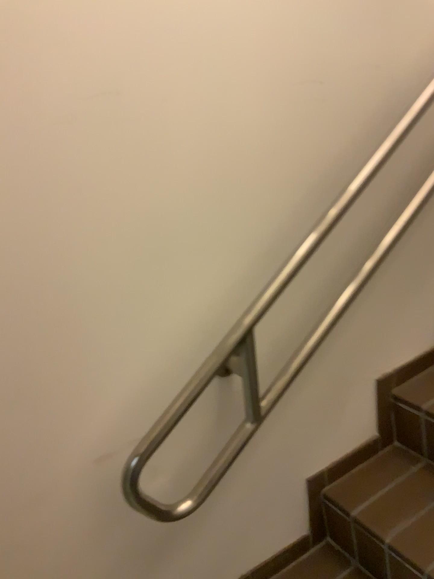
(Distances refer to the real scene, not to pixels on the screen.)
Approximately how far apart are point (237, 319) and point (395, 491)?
0.69 m

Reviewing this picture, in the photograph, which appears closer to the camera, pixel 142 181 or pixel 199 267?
pixel 142 181

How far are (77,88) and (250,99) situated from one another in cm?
34

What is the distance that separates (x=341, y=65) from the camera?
103cm

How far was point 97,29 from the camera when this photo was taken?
2.45 feet

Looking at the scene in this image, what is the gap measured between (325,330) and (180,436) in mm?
384

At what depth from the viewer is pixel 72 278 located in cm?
81

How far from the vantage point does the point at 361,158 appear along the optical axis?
1134 mm

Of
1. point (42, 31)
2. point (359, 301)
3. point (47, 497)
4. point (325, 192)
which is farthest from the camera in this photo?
point (359, 301)

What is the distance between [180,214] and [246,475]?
0.64m

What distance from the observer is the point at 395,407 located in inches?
52.8

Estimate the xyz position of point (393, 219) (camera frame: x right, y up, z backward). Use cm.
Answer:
(46, 17, -127)

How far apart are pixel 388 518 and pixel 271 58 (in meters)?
1.07

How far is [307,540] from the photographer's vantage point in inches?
51.9

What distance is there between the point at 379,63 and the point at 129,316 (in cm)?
80

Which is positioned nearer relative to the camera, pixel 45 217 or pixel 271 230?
pixel 45 217

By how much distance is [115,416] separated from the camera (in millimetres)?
917

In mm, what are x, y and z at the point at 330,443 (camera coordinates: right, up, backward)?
(305, -429, -1302)

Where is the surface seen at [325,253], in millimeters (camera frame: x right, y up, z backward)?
(255, 70, -1134)

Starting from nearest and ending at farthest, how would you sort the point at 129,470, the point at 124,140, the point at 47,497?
the point at 124,140 → the point at 47,497 → the point at 129,470

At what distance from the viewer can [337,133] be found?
1.07 meters

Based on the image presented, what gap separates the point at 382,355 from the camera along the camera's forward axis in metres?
1.35
